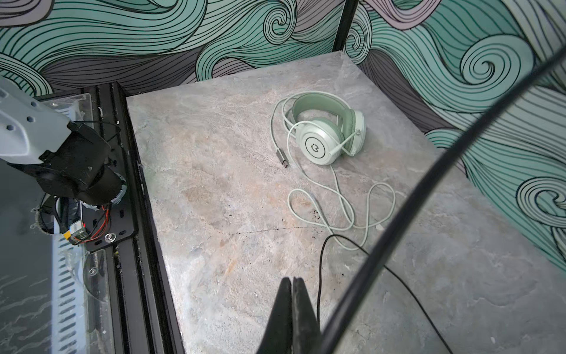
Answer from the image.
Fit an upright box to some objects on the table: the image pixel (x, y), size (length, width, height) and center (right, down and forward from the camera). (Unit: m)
1. green headphones: [322, 140], [0.215, 0.166, 0.121], [0.089, -0.129, 0.471] m

